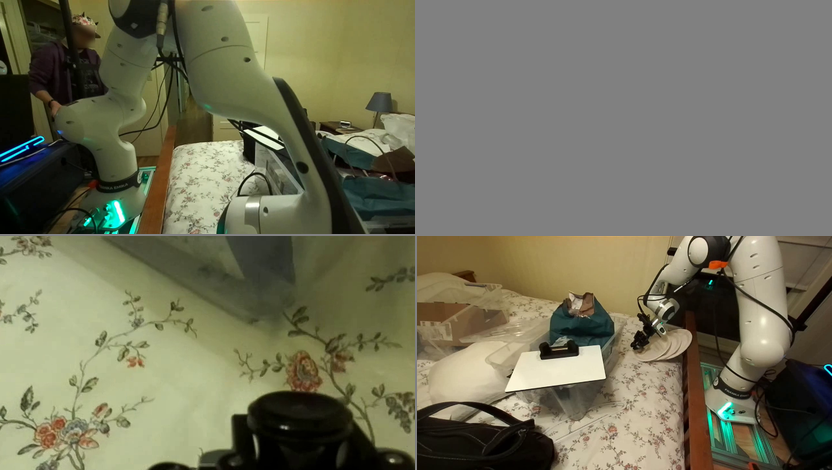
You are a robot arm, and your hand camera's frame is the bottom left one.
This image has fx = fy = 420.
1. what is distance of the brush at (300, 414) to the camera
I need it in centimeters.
roughly 13.9 centimeters
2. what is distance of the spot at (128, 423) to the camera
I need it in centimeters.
roughly 23.4 centimeters
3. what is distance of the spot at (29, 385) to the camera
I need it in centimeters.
roughly 25.1 centimeters
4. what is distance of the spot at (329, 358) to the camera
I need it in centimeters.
roughly 24.3 centimeters
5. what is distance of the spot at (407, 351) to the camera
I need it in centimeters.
roughly 23.8 centimeters
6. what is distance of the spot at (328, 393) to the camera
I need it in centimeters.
roughly 23.2 centimeters
